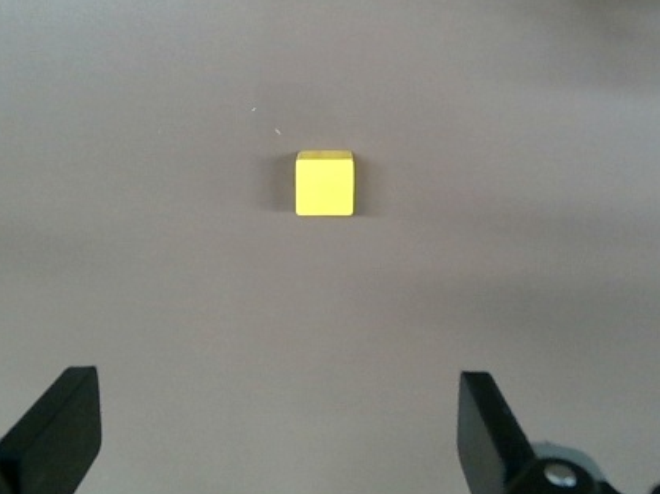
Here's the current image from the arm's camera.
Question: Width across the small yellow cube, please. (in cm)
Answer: ~4.8 centimetres.

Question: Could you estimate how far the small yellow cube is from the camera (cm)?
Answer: ~51.7 centimetres.

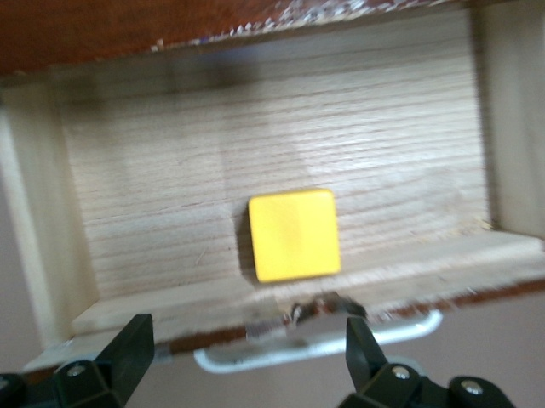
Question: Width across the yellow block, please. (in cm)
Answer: ~5.2 centimetres.

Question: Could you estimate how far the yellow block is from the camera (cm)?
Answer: ~19.9 centimetres.

